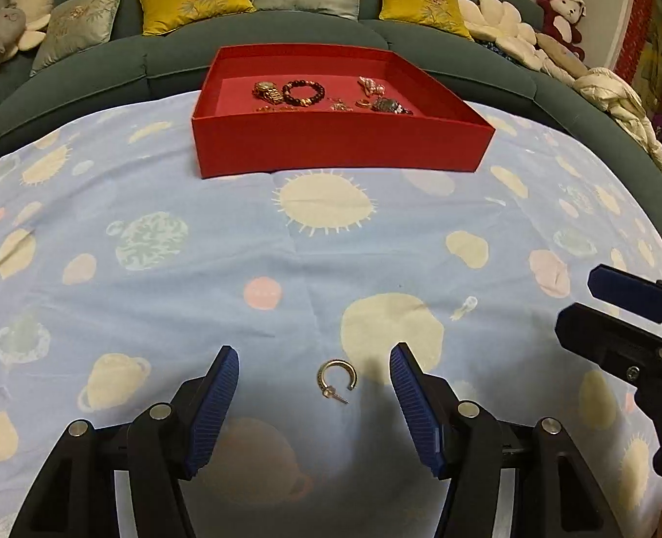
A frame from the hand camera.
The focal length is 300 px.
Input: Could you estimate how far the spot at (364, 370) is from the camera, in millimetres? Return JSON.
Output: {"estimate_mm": 135}
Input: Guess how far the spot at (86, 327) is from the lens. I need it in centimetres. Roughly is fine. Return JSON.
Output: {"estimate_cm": 12}
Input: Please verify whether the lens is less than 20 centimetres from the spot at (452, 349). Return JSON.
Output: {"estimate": true}
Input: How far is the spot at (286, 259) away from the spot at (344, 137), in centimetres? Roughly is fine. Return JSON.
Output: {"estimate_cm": 10}
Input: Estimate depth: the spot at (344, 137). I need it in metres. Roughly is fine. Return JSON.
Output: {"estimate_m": 0.20}
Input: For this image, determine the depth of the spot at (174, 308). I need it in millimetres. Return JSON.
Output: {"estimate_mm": 140}
